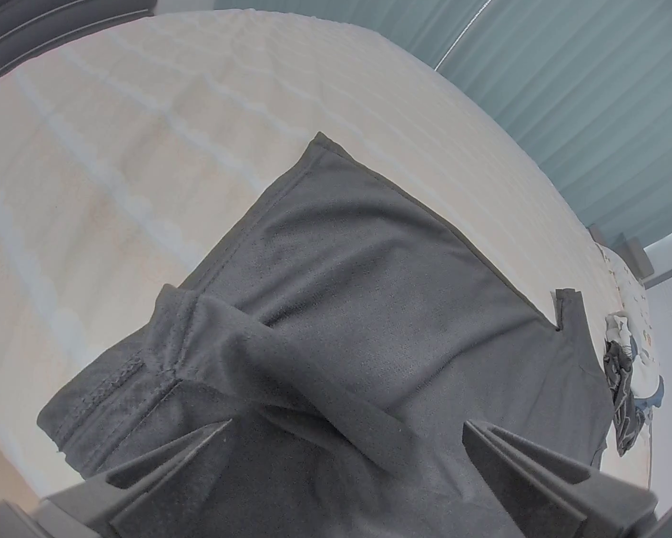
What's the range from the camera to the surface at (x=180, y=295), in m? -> The camera is 0.114 m from the surface at (x=180, y=295).
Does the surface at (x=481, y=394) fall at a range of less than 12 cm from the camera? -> No
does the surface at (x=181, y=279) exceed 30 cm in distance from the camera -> No
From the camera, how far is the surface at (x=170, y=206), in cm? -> Depth: 14.5 cm.
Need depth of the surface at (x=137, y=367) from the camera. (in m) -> Somewhere near 0.091 m.
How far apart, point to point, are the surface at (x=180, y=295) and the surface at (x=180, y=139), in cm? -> They're about 14.2 cm apart.
